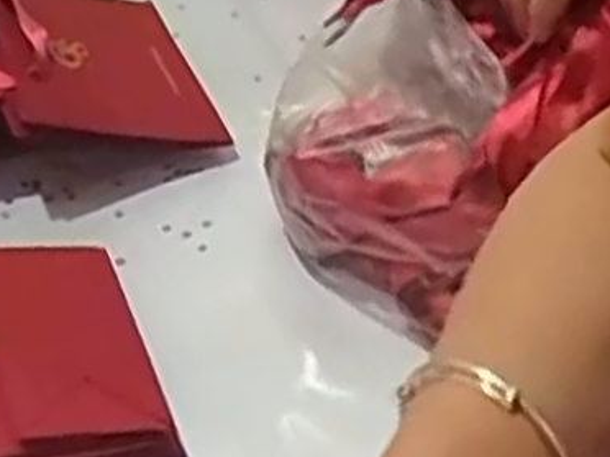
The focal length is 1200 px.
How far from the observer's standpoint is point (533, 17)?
533mm

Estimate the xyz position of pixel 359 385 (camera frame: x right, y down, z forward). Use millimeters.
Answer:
(28, 80, 617)

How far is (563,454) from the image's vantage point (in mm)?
334

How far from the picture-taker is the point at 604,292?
34.6 cm

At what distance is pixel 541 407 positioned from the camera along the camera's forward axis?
331 millimetres

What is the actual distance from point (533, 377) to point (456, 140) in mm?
253

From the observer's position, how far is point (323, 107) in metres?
0.62

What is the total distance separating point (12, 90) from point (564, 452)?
415mm

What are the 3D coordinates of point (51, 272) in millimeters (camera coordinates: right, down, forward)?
(-127, 22, 594)

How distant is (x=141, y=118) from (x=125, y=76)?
31mm

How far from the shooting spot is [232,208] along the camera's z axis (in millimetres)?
700

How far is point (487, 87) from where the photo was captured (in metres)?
0.55

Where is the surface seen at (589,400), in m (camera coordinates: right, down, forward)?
(0.078, 0.047, 0.341)

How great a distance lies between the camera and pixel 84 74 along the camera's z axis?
2.260 ft

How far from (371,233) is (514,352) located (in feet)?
0.86

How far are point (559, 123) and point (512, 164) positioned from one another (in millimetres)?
27

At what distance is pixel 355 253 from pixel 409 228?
0.04m

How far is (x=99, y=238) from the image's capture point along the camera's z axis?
0.65 m
